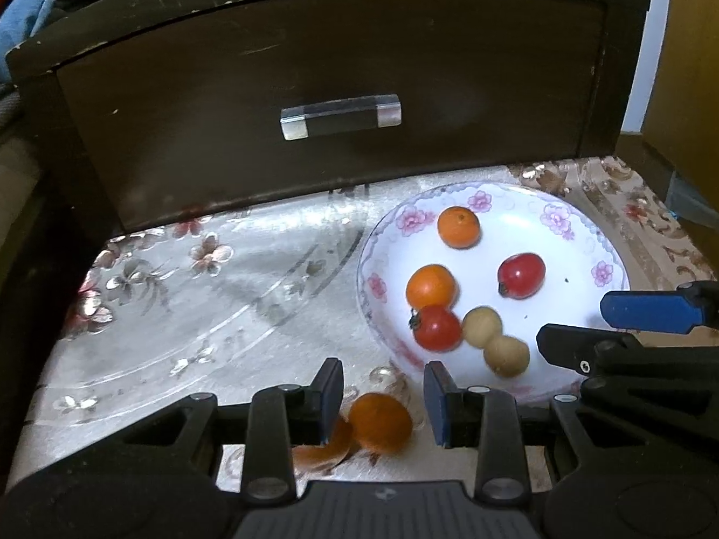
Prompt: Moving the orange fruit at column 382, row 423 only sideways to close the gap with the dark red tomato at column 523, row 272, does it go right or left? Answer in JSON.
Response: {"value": "right"}

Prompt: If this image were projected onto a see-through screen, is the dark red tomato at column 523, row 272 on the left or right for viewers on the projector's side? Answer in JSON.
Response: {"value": "right"}

